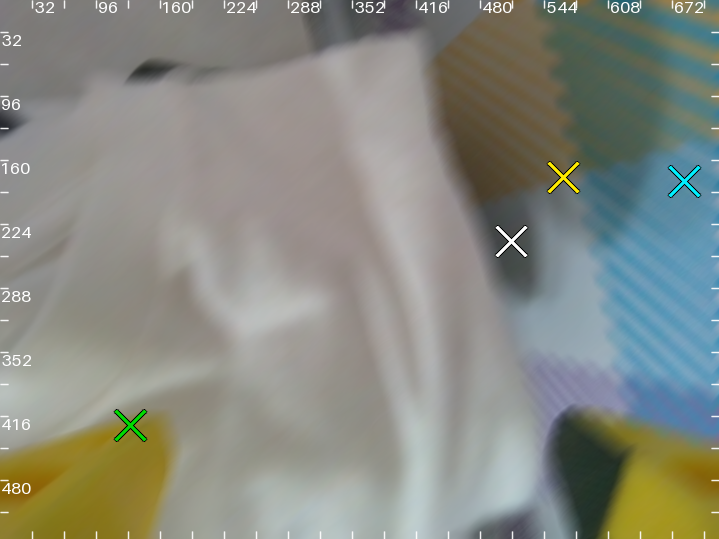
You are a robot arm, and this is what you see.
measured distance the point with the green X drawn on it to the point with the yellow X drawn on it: 7.3 inches
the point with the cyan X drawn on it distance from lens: 5.8 inches
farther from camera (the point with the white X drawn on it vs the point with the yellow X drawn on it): the point with the white X drawn on it
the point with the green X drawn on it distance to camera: 3.3 inches
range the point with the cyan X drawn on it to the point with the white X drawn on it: 3.6 inches
